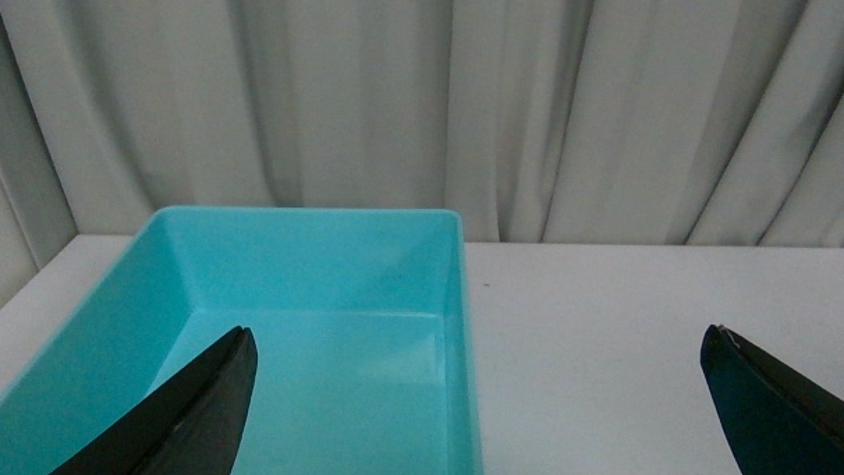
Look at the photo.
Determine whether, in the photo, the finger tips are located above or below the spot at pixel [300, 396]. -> above
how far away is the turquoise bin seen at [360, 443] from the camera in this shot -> around 371 millimeters
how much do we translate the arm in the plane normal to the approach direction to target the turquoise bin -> 49 millimeters left / 250 millimeters down
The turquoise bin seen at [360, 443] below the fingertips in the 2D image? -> yes
